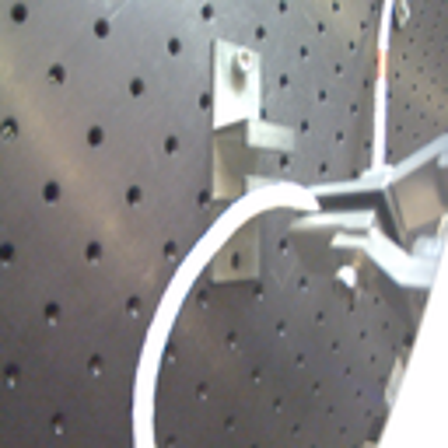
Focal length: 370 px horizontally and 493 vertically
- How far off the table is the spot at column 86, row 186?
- Around 0 centimeters.
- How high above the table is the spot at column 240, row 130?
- Around 2 centimeters.
